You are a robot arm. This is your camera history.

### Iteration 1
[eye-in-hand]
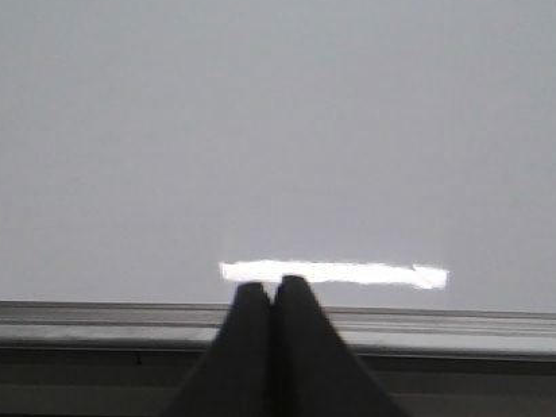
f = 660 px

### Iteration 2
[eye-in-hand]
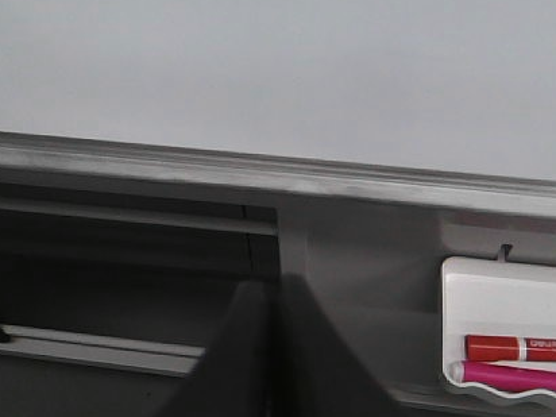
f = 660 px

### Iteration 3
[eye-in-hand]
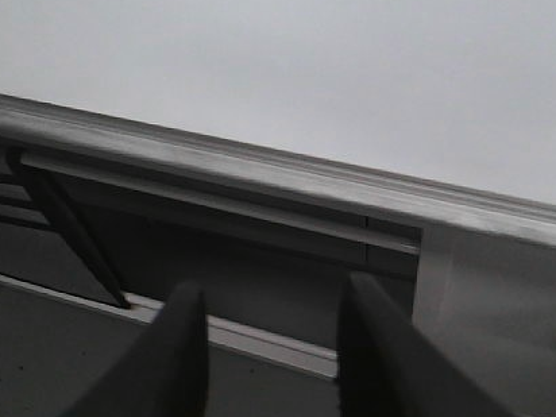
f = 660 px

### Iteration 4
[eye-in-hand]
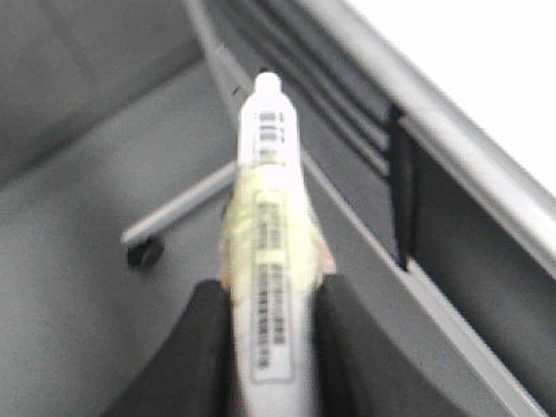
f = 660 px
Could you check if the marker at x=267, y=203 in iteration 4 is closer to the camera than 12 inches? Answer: yes
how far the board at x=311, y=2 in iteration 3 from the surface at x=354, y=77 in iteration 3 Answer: 1.5 inches
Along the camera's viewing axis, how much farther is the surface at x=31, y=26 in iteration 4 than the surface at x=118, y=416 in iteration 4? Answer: 41.1 inches
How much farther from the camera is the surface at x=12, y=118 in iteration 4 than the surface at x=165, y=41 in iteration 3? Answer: 37.4 inches
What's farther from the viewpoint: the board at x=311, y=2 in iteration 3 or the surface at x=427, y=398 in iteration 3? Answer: the board at x=311, y=2 in iteration 3
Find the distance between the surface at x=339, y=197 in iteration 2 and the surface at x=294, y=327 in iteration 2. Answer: 9.4 inches
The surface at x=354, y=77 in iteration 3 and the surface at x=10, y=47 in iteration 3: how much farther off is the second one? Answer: 2.3 inches
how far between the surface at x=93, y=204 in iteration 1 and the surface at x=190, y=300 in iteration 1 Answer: 2.7 inches
